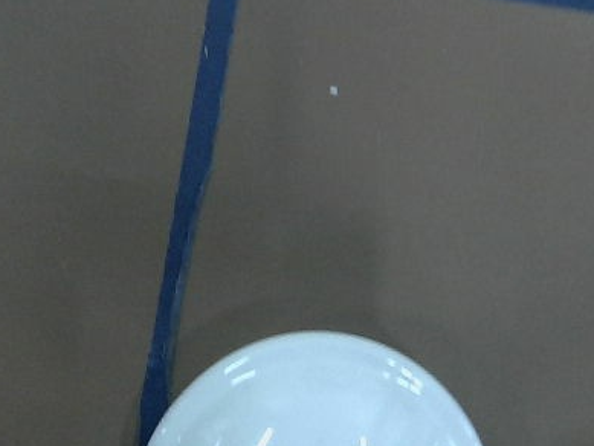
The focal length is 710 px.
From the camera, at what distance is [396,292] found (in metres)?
0.230

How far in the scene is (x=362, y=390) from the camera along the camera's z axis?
0.740 feet

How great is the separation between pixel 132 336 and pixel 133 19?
0.339ft

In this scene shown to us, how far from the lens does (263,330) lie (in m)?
0.232

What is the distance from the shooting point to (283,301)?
0.232 metres

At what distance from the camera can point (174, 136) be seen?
0.231 m

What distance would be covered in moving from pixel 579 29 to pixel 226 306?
148mm

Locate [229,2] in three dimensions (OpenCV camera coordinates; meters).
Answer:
(-0.022, -0.073, 0.230)

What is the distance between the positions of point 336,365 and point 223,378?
0.035 metres

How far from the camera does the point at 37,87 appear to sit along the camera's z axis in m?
0.234

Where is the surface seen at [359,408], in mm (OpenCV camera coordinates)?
(20, 58, 226)

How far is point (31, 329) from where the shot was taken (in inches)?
9.28

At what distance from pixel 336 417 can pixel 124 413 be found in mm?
68

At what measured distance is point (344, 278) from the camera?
0.757 feet

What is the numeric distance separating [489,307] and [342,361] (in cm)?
5.1

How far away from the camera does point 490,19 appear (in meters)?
0.229

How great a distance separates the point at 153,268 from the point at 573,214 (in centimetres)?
13.8

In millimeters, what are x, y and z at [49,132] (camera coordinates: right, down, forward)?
(-81, -30, 235)
